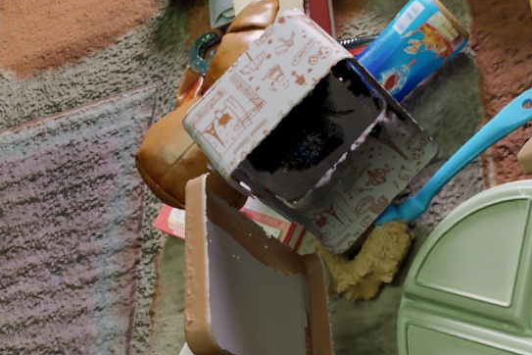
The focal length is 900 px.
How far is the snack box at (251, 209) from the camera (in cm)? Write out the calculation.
Endpoints: (157, 215), (305, 230)
Physical size ≈ 14.2 cm
Apparent size = √((305 - 157)² + (230 - 215)²) = 149 px
Depth = focal length × physical size / apparent size = 900 × 14.2 / 149 = 85.8 cm
